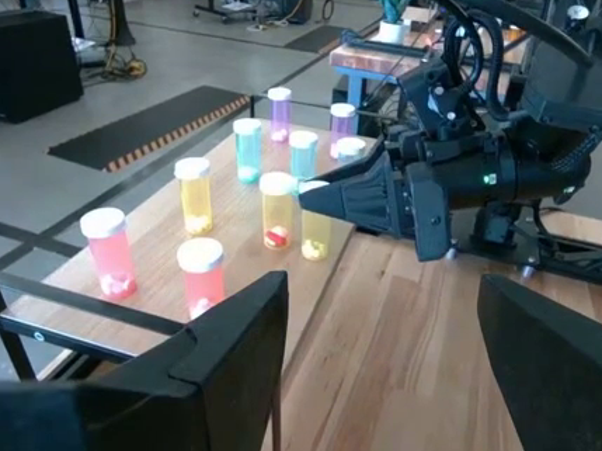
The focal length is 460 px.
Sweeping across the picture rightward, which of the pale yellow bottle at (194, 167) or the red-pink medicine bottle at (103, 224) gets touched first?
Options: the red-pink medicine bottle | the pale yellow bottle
the red-pink medicine bottle
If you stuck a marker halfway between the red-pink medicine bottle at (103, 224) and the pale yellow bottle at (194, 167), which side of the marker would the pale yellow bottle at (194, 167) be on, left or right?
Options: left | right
right
